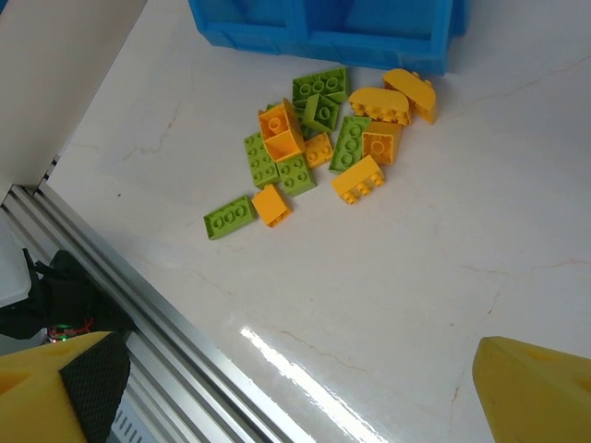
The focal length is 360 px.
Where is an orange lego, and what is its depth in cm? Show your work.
Location: (401, 80)
Opposite edges: (390, 70), (437, 109)
Size in the image = √((437 − 390)² + (109 − 70)²) = 61 px
True size ≈ 6.2 cm
Distance = focal length × true size / size in the image = 360 × 6.2 / 61 = 36.6 cm
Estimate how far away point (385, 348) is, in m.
0.339
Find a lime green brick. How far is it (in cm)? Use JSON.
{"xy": [238, 212], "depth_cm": 43.1}
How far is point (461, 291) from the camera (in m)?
0.322
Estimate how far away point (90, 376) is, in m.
0.079
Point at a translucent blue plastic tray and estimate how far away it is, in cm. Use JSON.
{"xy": [411, 20], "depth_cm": 39.3}
